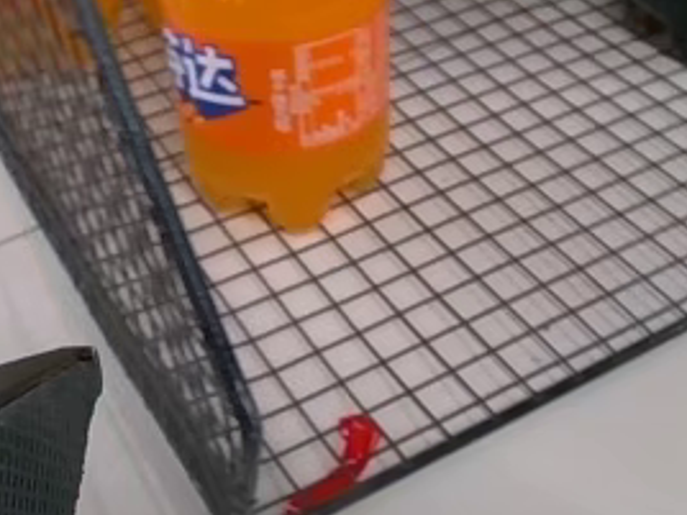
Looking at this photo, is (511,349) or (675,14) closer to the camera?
(511,349)

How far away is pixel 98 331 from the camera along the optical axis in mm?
269

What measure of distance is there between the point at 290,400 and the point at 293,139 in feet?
0.23

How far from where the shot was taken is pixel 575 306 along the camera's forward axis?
26.9cm

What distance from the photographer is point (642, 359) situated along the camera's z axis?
253 millimetres

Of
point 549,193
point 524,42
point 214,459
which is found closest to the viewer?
point 214,459

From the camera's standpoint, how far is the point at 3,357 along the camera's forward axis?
0.27 m

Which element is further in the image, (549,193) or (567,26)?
(567,26)

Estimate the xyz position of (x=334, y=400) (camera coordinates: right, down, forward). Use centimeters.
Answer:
(-0.2, 3.6, 25.0)

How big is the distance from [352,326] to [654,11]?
16.6 centimetres

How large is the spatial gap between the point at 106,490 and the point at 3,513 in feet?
0.52

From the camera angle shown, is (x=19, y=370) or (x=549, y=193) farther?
(x=549, y=193)

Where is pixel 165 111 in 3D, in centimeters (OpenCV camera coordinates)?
(-6.0, -4.9, 34.2)

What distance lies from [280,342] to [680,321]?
0.342ft

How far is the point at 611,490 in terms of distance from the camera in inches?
8.83

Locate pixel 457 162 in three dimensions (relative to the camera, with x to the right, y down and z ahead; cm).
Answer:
(3.5, -2.9, 31.7)

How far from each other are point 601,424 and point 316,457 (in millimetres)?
68

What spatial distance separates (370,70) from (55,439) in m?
0.19

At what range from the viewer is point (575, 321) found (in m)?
0.26

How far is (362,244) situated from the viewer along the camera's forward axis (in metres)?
0.29

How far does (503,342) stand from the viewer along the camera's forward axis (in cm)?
26.1

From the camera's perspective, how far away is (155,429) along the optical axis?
24.4cm

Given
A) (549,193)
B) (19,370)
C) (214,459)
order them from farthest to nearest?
(549,193)
(214,459)
(19,370)
